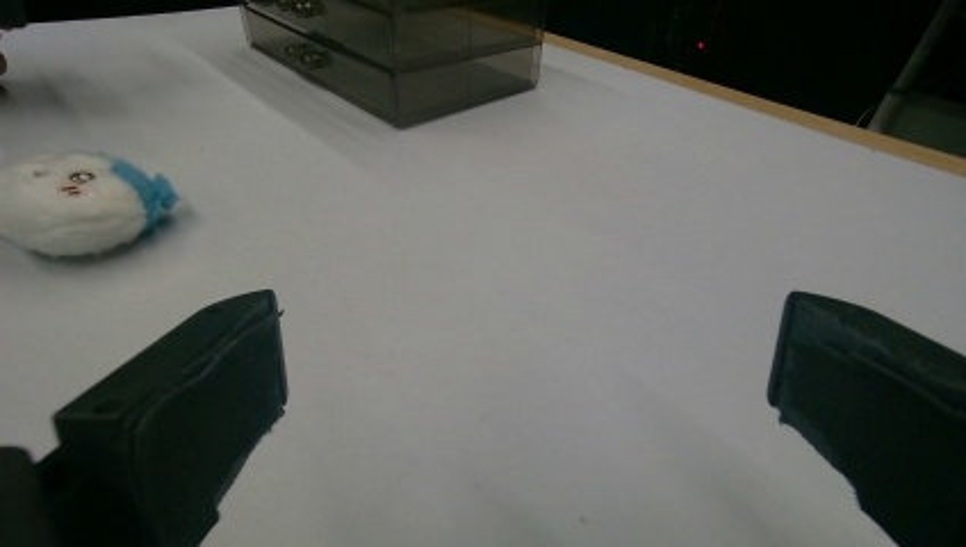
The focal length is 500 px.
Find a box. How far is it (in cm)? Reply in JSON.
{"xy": [420, 60], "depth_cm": 30.3}
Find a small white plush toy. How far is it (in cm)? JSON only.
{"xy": [83, 201], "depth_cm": 18.8}
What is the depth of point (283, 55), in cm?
40.3
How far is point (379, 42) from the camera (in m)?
0.297
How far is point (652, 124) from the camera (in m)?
0.345
